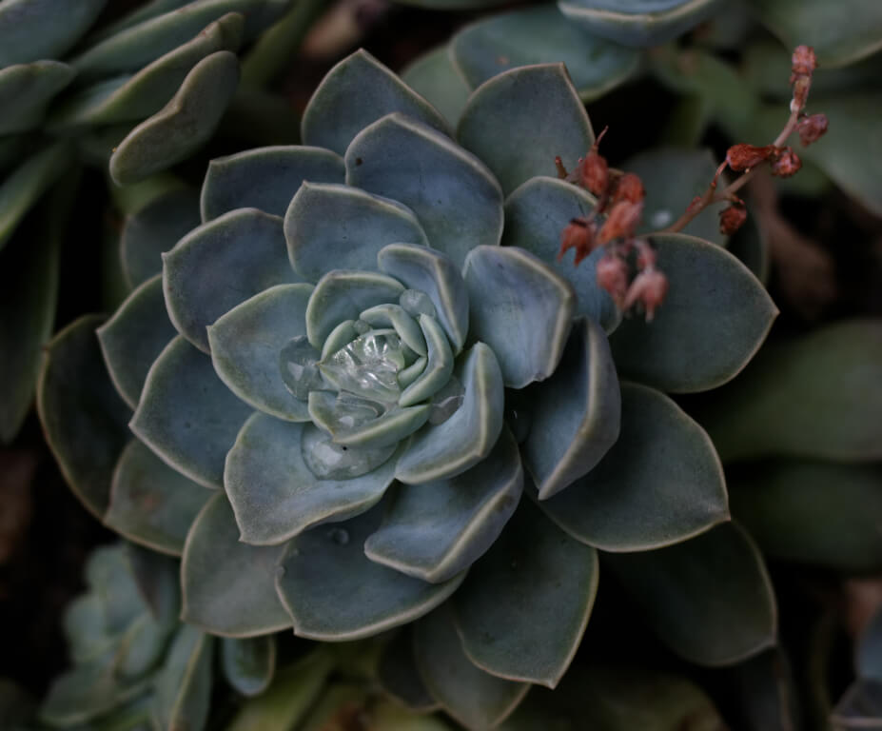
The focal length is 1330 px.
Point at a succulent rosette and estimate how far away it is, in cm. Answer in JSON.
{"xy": [416, 400], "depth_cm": 26.1}
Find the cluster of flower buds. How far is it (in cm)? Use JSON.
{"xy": [614, 234], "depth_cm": 23.2}
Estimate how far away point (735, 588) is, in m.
0.302
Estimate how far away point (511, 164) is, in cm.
27.8
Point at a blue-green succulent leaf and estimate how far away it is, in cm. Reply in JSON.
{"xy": [81, 412], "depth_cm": 30.8}
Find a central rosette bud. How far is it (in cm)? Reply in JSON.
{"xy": [368, 371], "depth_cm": 26.6}
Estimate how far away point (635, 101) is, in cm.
35.8
